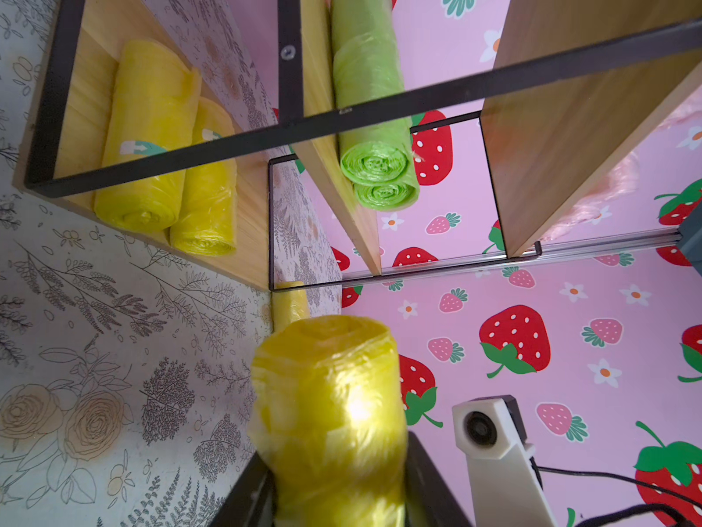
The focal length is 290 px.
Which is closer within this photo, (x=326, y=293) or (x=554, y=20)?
(x=554, y=20)

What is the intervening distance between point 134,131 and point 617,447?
0.916m

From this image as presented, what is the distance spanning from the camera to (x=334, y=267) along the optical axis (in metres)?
0.832

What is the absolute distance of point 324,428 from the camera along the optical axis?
6.5cm

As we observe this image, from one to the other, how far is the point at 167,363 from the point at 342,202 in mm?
196

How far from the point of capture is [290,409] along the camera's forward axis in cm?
6.6

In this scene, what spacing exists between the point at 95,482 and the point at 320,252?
57.2 cm

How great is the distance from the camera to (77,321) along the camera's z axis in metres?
0.184

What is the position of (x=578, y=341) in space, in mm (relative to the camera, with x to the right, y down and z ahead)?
(560, 182, 732)

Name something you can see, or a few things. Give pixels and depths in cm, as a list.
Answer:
- roll [331, 411]: 6.6 cm

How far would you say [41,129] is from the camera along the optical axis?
0.571 ft

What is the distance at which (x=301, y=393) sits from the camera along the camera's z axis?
0.065 meters

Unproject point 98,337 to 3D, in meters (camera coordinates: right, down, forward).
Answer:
(-0.171, 0.047, 0.195)

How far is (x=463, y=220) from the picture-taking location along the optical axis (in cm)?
80.3

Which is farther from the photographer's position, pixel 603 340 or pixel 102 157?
pixel 603 340

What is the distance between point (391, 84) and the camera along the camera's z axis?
0.654 ft

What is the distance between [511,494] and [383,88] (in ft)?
0.821

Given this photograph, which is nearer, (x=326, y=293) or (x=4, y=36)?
(x=4, y=36)
